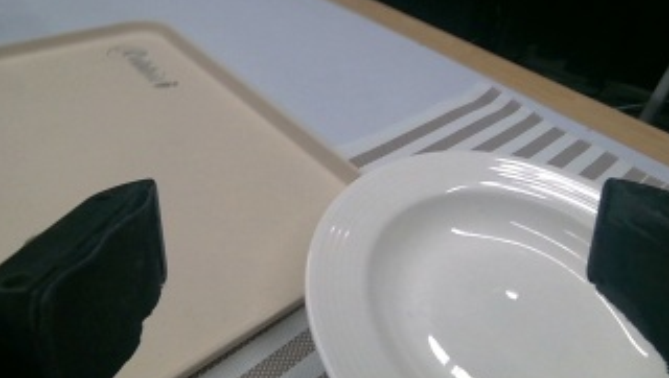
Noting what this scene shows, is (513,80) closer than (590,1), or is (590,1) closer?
(513,80)

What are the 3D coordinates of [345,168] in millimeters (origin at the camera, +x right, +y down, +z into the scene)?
(8, -14, 310)

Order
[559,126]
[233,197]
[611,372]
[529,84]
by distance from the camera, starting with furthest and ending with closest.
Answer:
[529,84] → [559,126] → [233,197] → [611,372]

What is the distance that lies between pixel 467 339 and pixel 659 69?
171.8 cm

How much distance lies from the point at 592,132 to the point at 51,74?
47.5 cm

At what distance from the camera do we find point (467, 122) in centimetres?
39.0

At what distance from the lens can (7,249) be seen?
24.7cm

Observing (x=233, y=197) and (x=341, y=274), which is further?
(x=233, y=197)

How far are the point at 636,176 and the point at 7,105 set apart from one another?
1.609 ft

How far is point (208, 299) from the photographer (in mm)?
235

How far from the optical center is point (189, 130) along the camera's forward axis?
0.344 meters

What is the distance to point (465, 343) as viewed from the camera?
224 millimetres

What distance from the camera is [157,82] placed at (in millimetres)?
396

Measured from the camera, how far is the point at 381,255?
0.241 m

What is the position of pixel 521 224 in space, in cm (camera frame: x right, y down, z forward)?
(11.2, 2.1, 27.3)

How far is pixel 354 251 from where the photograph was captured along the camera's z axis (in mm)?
229

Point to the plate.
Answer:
(486, 293)

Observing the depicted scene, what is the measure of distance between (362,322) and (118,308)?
14.2 centimetres
